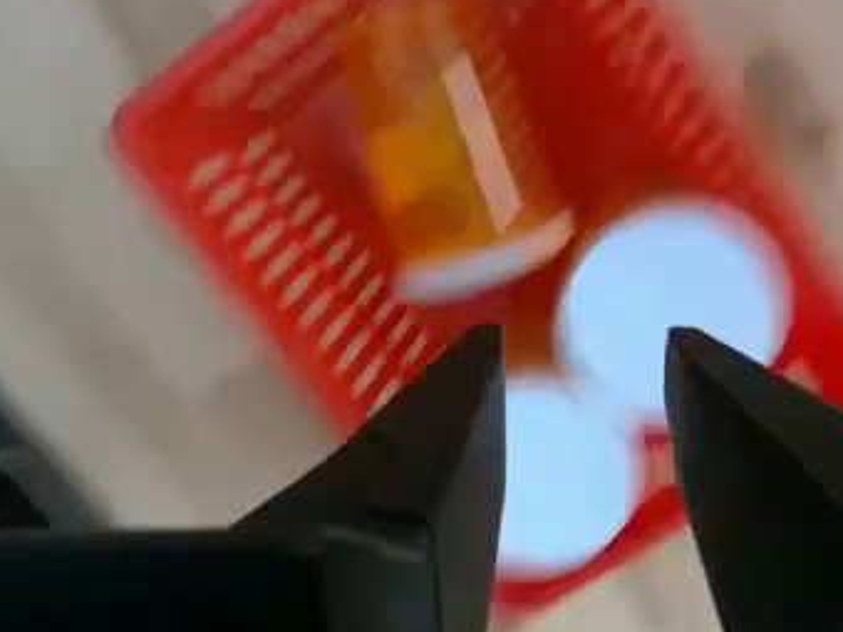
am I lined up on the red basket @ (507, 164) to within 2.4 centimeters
Yes
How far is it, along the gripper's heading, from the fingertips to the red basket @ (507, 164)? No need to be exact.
About 8 centimeters
